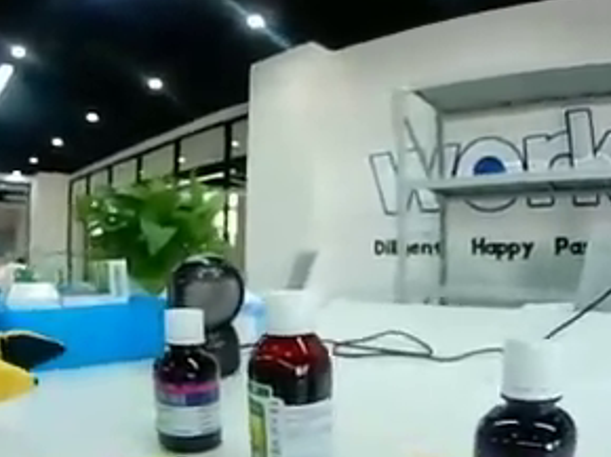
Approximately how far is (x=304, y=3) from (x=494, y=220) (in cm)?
203.6

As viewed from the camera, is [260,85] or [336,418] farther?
[260,85]

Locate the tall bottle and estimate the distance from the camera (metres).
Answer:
(293, 403), 0.222 metres

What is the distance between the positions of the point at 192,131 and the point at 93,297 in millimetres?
4906

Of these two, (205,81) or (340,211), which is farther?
(205,81)

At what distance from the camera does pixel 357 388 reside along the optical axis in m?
0.433

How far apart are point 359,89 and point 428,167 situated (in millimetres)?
923

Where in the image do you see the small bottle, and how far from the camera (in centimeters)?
[527,443], 14.8 centimeters

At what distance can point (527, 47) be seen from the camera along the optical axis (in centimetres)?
240.3

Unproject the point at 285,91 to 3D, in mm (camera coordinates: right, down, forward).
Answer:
(-164, -1120, 3530)

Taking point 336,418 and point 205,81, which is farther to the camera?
point 205,81

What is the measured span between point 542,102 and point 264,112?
222.2cm

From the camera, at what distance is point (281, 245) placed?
3472mm

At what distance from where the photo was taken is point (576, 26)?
2.176 metres

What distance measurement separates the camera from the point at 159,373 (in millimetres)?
283

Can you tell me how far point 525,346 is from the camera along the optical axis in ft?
0.529

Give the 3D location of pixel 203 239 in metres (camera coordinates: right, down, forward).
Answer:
(-0.208, 0.021, 0.895)

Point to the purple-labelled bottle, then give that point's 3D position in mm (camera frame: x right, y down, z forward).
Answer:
(186, 386), at (-80, 105, 277)

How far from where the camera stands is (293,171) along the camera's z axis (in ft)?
11.233

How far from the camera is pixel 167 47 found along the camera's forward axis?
11.780 ft
